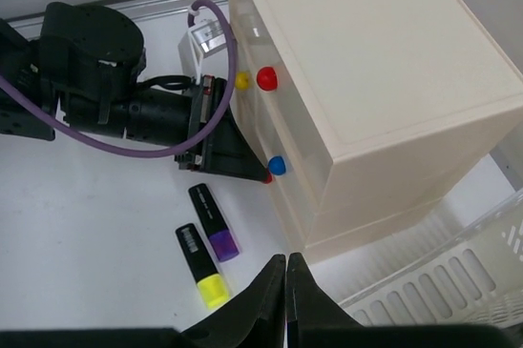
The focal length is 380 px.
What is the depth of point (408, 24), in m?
0.293
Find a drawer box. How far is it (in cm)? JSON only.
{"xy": [396, 93], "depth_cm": 26.2}
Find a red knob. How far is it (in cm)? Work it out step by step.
Location: (266, 79)
Edge pixels: (266, 67), (266, 91)
Apparent size = 91 - 67 = 24 px
Real size ≈ 1.8 cm
Depth = focal length * real size / apparent size = 380 * 1.8 / 24 = 28.5 cm
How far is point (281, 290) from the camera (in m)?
0.108
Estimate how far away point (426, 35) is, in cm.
28.9
